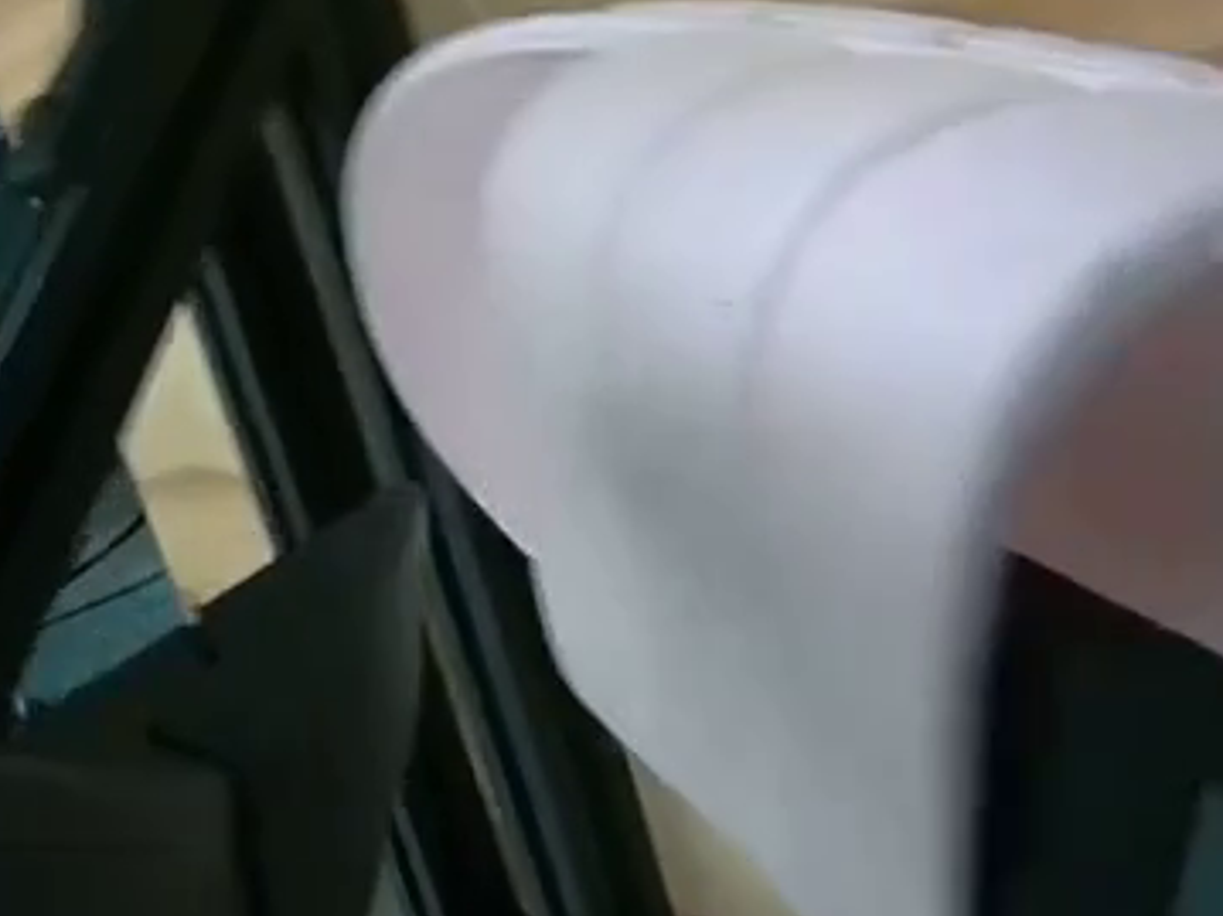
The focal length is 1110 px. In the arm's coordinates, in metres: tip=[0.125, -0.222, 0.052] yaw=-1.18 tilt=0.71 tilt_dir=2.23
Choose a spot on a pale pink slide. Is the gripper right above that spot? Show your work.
Pale pink slide: pixel (870, 366)
Where the gripper would land: (639, 533)
Error right in the image ≈ 0.022 m
Error up in the image ≈ 0.030 m
Image right, in the arm's axes = (cos(yaw), sin(yaw)) = (cos(-1.18), sin(-1.18)) = (0.381, -0.925)
Image up, in the arm's axes = (-sin(yaw), cos(yaw)) = (0.925, 0.381)
Move = error right * image right + error up * image up = 0.022 * (0.381, -0.925) + 0.030 * (0.925, 0.381) = (0.036, -0.009) m
Goal = tip + move = (0.125, -0.222) + (0.036, -0.009) = (0.161, -0.231) m
Length of the move = sqrt(0.036^2 + (-0.009)^2) = 0.037 m
Lined up (within 0.02 m)? 0.037 >= 0.02, so no
